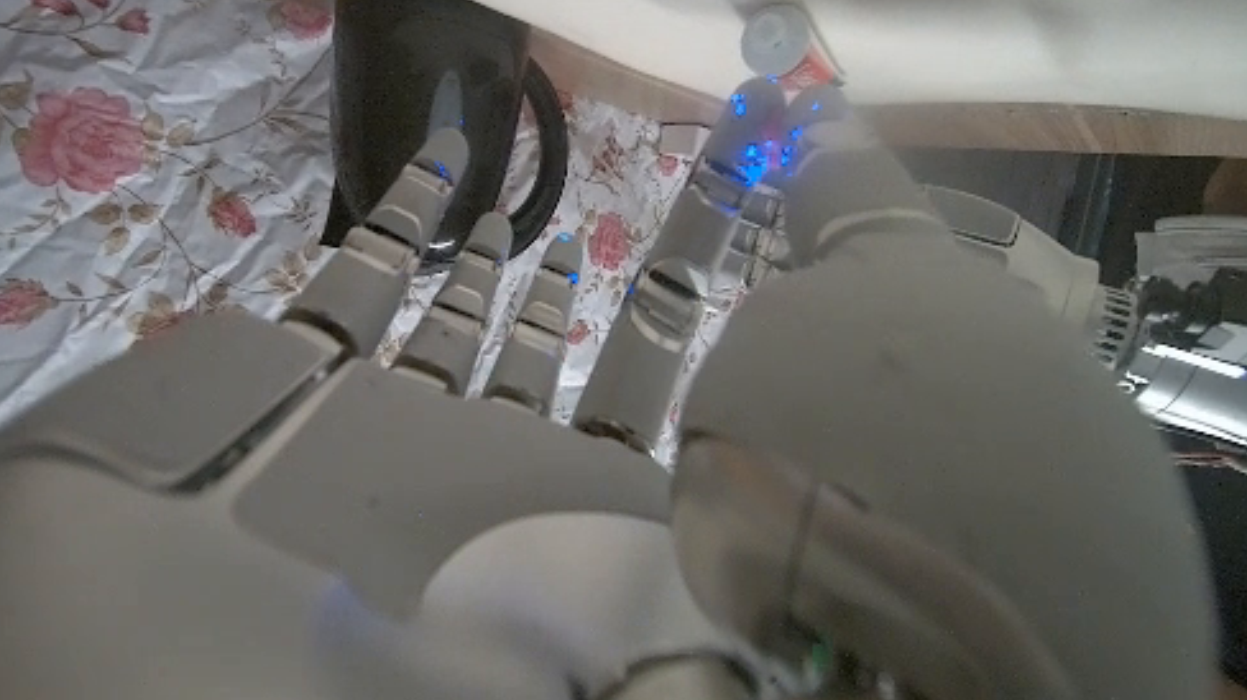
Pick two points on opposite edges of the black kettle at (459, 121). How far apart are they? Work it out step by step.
Real size: about 20.7 cm
Edges: (332, 114), (567, 127)
Apparent size = sqrt((567 - 332)^2 + (127 - 114)^2) = 235 px
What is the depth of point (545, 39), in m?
0.558
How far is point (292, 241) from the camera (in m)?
0.580
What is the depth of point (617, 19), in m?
0.399
